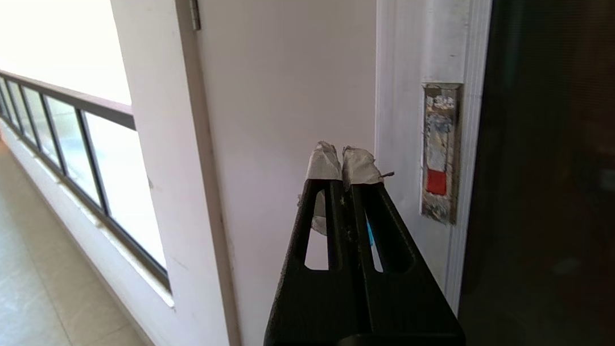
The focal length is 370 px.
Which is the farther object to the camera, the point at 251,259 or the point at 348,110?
the point at 251,259

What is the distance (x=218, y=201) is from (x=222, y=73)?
1.001ft

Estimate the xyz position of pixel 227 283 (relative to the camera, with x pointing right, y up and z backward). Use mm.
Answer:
(-208, -281, -931)

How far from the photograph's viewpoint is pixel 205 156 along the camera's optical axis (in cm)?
82.9

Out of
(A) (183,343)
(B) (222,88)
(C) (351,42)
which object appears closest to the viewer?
(C) (351,42)

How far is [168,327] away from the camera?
1333 mm

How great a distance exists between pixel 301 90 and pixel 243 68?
0.465 ft

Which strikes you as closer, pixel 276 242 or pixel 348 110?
pixel 348 110

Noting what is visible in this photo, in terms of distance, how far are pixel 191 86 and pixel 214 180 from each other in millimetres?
214

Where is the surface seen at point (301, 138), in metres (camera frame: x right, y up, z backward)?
(-0.012, 0.056, -0.600)

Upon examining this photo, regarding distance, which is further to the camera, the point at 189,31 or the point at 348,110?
the point at 189,31

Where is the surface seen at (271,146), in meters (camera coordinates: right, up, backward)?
(-0.067, 0.047, -0.659)

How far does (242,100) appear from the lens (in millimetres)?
677

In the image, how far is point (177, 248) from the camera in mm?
1071

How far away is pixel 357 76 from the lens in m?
0.49

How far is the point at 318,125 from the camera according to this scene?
567mm

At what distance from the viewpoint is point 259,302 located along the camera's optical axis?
85.5cm

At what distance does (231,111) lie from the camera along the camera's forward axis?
2.326 feet

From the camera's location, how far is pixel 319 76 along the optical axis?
0.54 m

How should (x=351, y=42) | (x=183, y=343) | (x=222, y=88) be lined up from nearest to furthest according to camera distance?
(x=351, y=42), (x=222, y=88), (x=183, y=343)

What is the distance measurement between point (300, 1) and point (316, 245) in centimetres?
38.7

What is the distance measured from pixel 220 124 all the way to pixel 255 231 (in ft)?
0.78

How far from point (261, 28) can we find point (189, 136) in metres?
0.36
